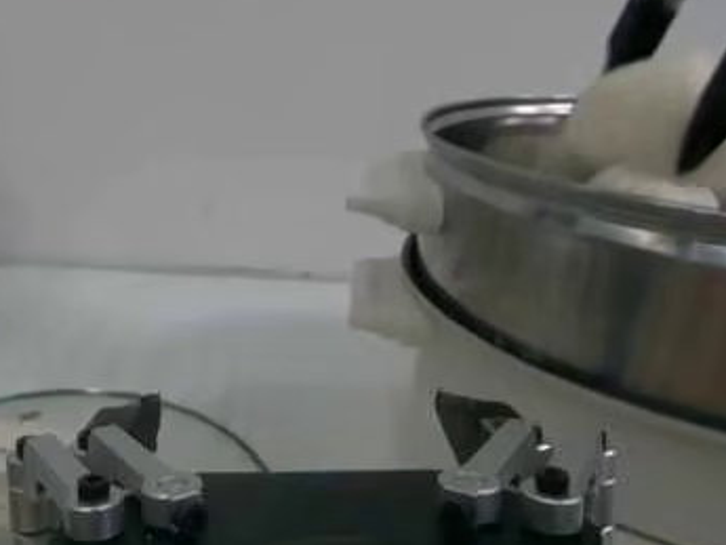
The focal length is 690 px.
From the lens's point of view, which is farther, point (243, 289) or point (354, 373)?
point (243, 289)

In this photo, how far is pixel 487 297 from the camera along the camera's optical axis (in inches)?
11.66

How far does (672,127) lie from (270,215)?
447mm

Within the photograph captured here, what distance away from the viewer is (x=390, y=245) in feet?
2.342

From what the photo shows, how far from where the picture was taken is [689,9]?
2.103 feet

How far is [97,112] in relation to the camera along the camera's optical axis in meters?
0.642

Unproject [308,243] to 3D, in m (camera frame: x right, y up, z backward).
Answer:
(-0.058, 0.030, -0.707)

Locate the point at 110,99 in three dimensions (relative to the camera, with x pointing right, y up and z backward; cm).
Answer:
(-24.5, 16.7, -63.8)

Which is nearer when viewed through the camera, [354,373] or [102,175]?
[354,373]

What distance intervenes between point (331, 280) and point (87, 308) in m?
0.245

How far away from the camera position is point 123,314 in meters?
0.608

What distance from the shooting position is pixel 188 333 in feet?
1.922

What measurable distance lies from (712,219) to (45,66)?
597 mm

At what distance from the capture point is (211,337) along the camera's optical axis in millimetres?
586

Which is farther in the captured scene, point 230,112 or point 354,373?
point 230,112

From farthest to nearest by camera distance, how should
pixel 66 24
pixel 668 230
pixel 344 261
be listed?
1. pixel 344 261
2. pixel 66 24
3. pixel 668 230

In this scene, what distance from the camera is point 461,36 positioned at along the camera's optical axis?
2.098 ft

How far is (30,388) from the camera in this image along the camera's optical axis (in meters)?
0.488

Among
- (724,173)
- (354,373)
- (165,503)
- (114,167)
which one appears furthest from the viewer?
(114,167)

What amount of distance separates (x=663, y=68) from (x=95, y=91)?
0.509 metres

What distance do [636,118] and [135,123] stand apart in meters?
0.482

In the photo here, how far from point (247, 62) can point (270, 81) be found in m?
0.028

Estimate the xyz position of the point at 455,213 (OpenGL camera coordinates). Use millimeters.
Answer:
(39, 26, -307)
